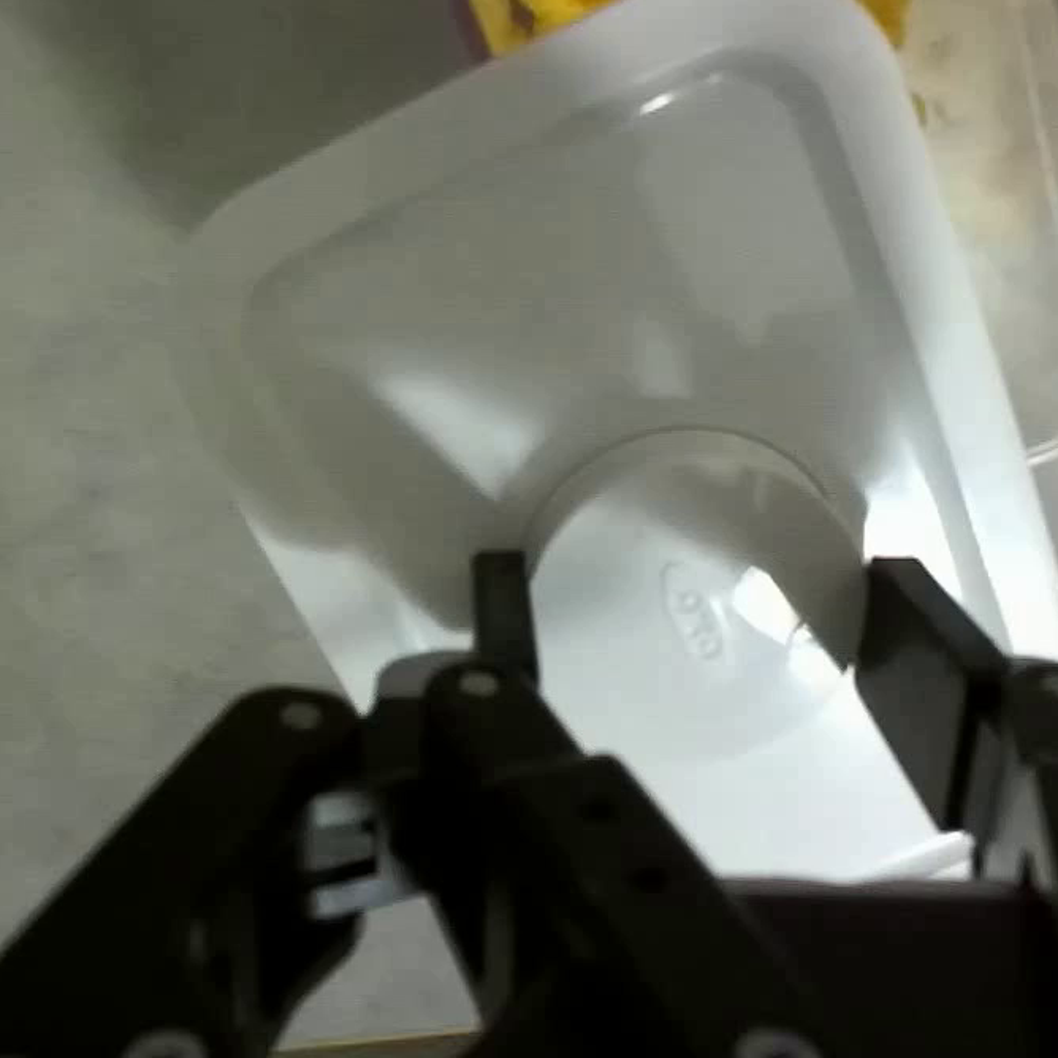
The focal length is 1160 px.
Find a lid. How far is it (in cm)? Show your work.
Position in the image: (589, 315)
Endpoints: (317, 634), (979, 325)
Span in pixels = sqrt((979 - 317)**2 + (634 - 325)**2) = 731 px
Real span ~ 10.6 cm
Depth = focal length * real span / span in pixels = 1160 * 10.6 / 731 = 16.8 cm
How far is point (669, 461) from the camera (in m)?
0.16
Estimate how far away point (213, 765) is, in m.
0.11
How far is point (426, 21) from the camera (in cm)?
36.0
